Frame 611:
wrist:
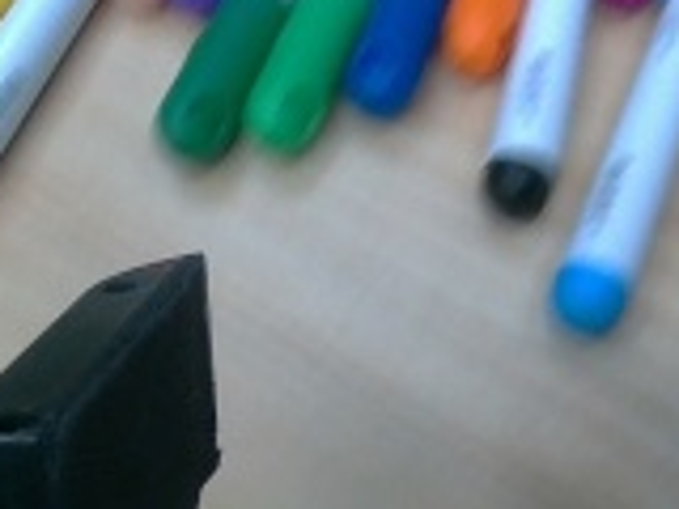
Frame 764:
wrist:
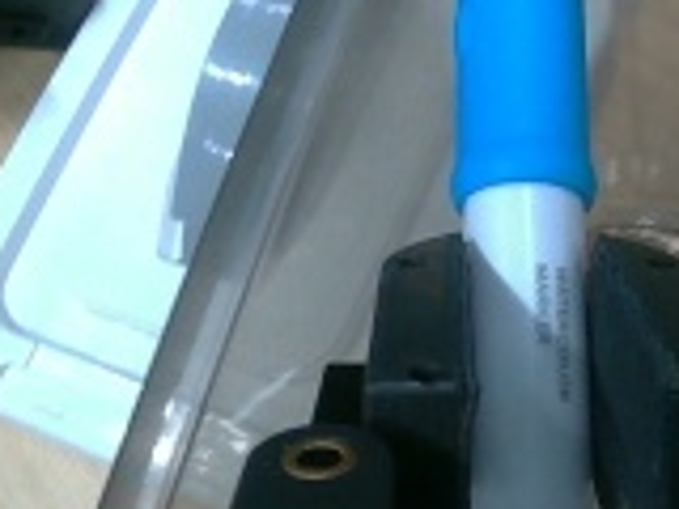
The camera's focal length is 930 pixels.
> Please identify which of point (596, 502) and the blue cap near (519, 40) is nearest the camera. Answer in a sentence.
Pretty sure it's point (596, 502).
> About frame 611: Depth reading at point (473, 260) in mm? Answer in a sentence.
I'd say 188 mm.
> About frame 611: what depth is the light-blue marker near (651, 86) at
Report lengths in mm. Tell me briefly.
Estimated at 189 mm.
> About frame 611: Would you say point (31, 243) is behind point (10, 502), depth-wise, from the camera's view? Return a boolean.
True
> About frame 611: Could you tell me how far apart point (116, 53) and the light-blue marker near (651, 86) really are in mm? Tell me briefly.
~126 mm
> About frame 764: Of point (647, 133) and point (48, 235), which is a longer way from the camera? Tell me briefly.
Point (48, 235).
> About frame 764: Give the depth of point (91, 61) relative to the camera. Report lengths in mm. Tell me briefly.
318 mm, roughly.
